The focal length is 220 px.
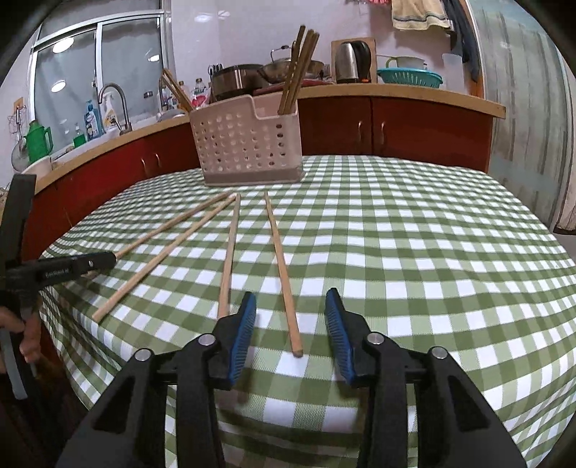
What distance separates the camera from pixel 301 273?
6.37 inches

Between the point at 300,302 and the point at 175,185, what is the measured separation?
435 mm

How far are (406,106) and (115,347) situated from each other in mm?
740

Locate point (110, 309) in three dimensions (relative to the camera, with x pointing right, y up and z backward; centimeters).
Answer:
(-15.8, -5.8, -14.1)

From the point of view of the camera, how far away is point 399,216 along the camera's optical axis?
21.5 centimetres

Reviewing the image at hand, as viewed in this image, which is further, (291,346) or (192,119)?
(192,119)

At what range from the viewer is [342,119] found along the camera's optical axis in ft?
1.99

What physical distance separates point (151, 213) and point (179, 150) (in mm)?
642

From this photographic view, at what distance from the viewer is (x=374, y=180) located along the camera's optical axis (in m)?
0.31

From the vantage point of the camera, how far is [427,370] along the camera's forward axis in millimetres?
60

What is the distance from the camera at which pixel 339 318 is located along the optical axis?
3.72 inches

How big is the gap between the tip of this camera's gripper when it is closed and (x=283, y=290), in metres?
0.02

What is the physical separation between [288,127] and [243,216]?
147 millimetres

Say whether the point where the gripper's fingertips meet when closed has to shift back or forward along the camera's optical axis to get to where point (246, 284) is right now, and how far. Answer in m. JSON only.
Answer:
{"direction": "forward", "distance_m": 0.031}

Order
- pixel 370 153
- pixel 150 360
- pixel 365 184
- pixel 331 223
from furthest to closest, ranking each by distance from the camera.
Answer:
pixel 370 153, pixel 365 184, pixel 331 223, pixel 150 360

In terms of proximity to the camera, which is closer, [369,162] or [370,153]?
[369,162]

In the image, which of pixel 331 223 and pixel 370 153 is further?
pixel 370 153

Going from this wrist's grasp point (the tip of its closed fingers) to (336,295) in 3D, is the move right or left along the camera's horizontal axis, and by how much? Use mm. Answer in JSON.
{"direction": "right", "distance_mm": 23}

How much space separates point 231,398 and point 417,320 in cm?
11.4

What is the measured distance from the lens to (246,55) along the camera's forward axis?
1153 millimetres

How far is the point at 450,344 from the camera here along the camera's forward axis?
0.09 meters

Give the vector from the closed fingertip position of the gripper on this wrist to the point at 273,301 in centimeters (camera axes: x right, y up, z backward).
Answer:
(-1.2, -0.2, -1.5)

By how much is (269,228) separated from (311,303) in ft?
0.35

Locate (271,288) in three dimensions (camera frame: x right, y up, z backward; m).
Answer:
(-0.012, -0.032, -0.153)

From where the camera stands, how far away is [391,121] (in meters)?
0.52

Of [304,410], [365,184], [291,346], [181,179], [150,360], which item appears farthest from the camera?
[181,179]

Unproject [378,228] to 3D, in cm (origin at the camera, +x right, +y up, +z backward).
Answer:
(8.6, 1.5, -20.3)
